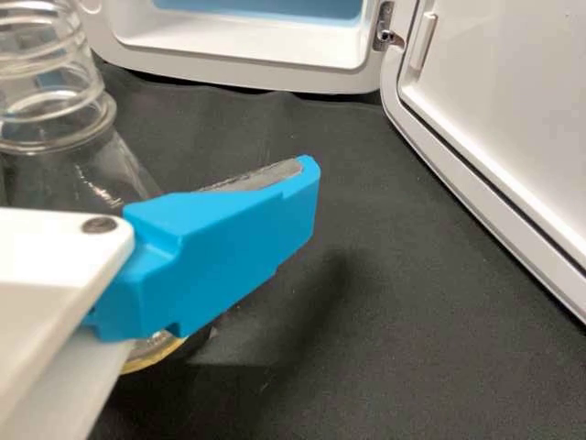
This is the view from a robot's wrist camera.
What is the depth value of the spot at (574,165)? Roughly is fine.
7 inches

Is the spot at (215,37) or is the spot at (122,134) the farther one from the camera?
the spot at (215,37)

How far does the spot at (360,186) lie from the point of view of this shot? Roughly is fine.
10 inches

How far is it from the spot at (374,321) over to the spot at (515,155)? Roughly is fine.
5 inches

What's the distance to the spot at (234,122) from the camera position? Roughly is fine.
12 inches

